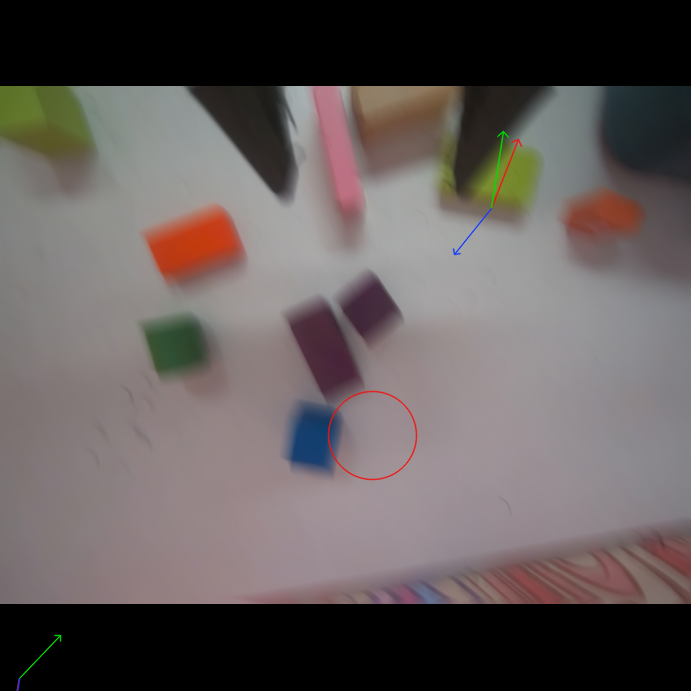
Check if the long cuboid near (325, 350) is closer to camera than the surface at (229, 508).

yes

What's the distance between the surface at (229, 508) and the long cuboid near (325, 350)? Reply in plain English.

roughly 15.0 centimeters

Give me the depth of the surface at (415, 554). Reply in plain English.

About 25.2 centimeters.

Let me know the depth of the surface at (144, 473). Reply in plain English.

Approximately 24.1 centimeters.

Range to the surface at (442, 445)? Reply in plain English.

Approximately 23.1 centimeters.

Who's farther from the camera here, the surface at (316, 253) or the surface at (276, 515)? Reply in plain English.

I'd go with the surface at (276, 515).

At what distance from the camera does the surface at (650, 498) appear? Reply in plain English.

23.5 centimeters or so.

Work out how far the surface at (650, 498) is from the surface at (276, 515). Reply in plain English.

Just about 33.3 centimeters.

